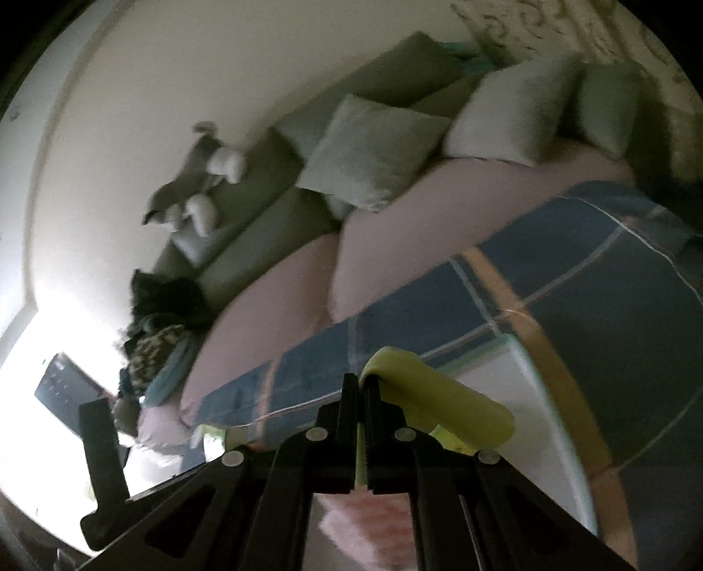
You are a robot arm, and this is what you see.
Q: Order the surface at 305,449 and the surface at 266,330 by distance to the camera: which is closest?
1. the surface at 305,449
2. the surface at 266,330
A: 1
Q: Please compare the surface at 563,169 and the surface at 375,207 and say which is nearer to the camera.
1. the surface at 375,207
2. the surface at 563,169
A: 2
Q: What's the range from the camera to the surface at 163,410?
1. 913 millimetres
2. 1799 millimetres
A: 1
Q: At what distance from the camera does the surface at 198,346 appear?
1. 2371 millimetres
2. 231 millimetres
3. 503 millimetres
4. 1092 millimetres
A: 4
Q: How far off is the surface at 224,316 from whoever took this picture?
1. 997 millimetres
2. 605 millimetres
A: 1
